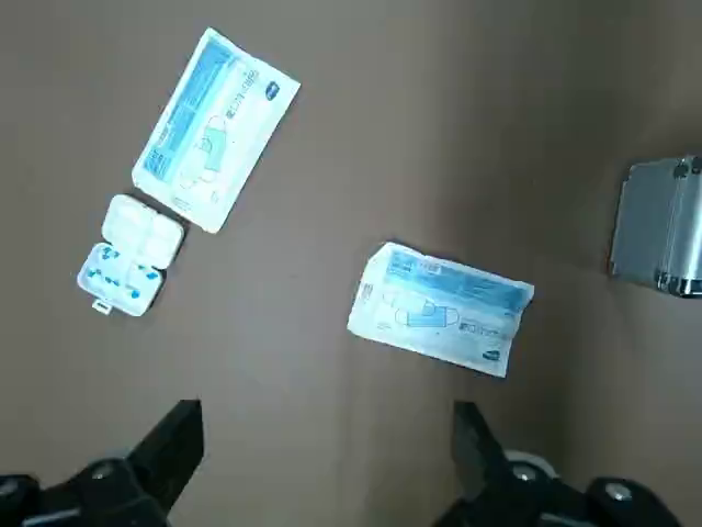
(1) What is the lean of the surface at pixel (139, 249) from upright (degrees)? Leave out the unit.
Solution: 85
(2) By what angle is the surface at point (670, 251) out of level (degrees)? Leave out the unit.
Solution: 88
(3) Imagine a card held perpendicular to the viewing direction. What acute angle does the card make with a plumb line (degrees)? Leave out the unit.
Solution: 82
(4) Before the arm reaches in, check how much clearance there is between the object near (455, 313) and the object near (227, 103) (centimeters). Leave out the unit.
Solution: 21
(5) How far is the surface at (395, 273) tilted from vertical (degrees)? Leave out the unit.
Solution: 88
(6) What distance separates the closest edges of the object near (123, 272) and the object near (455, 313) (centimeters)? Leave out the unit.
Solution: 26
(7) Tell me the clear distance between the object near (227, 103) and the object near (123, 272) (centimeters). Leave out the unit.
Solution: 1
